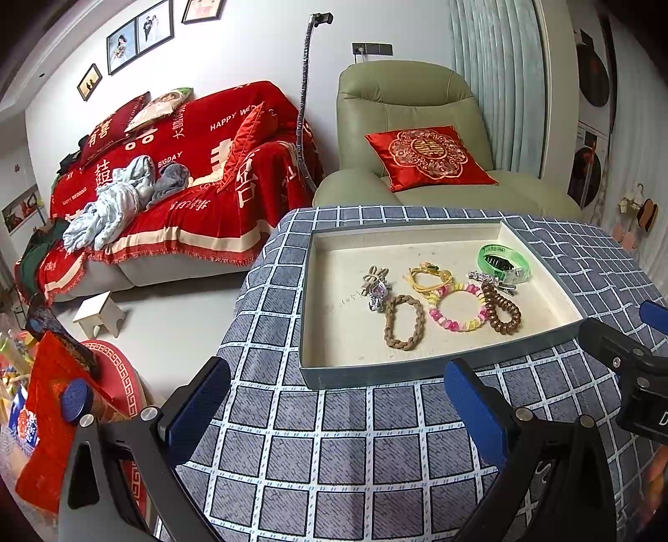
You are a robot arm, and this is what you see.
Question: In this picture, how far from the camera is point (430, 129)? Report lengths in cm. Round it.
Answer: 91

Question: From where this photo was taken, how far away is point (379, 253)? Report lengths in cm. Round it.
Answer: 34

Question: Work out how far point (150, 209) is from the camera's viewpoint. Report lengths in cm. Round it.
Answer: 95

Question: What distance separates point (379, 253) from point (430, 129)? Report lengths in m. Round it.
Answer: 0.92

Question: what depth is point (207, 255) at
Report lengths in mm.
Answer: 920

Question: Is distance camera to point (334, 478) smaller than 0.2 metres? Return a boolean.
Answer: true

